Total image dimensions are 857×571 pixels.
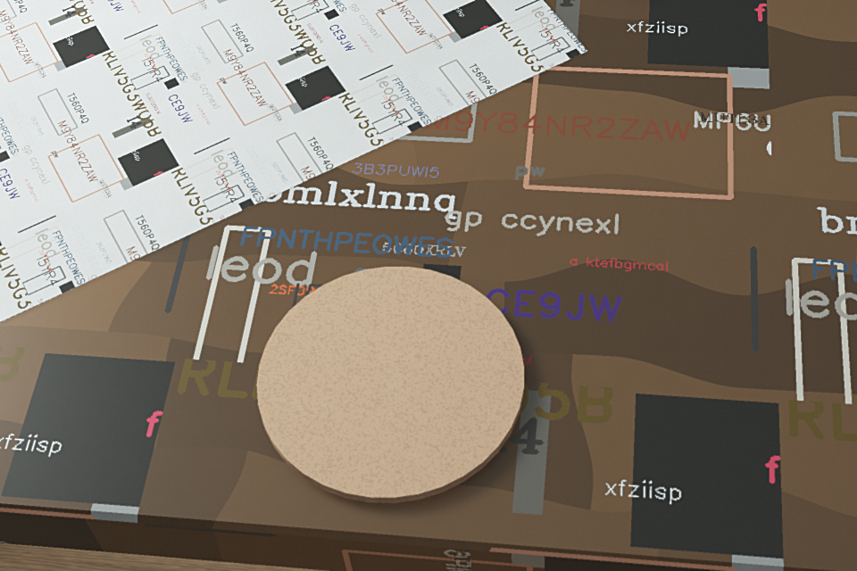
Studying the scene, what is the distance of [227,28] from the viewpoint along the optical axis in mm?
565

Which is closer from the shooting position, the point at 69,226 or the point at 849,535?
the point at 849,535

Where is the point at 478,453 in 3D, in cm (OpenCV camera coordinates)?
(1.6, 5.3, 44.7)

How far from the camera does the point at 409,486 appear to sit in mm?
442

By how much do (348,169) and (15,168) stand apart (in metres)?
0.126

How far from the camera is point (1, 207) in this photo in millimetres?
520

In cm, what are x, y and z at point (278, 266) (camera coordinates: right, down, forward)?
(-5.3, -0.7, 49.8)

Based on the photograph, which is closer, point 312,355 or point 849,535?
point 849,535

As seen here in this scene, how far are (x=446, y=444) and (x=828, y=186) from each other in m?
0.171

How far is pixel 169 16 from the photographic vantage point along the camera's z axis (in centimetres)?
57.1

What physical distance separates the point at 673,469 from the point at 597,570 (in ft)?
0.131

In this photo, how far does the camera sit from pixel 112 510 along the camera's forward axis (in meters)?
0.448

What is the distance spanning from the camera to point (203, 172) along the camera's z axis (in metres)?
0.524

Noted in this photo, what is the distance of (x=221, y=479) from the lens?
0.452m

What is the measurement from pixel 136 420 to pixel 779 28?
0.286 metres

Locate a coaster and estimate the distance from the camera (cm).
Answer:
(391, 384), 46.3 cm

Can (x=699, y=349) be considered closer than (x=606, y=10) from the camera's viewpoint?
Yes

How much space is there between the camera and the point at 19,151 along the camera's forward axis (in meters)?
0.535
